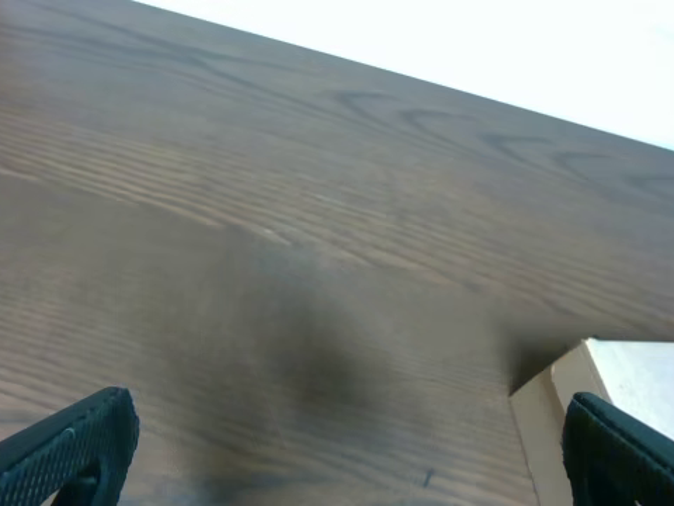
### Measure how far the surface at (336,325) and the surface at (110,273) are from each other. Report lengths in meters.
Approximately 0.180 meters.

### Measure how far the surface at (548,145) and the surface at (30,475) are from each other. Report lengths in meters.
Approximately 0.635 meters.

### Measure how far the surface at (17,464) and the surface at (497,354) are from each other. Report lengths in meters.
Approximately 0.362 meters.

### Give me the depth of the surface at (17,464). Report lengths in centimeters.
It's 6.5 centimeters away.

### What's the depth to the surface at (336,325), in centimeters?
Close to 36.4 centimeters.

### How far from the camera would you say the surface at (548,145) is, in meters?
The depth is 0.587 meters.

